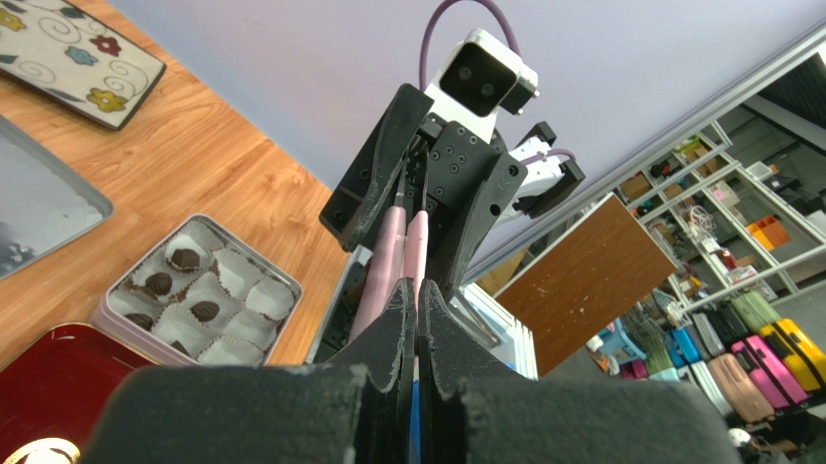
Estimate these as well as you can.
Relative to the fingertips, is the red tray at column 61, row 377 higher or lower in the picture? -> Lower.
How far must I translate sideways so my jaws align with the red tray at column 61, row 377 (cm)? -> 34.1 cm to the left.
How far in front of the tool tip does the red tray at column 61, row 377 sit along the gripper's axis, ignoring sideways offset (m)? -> Roughly 0.065 m.
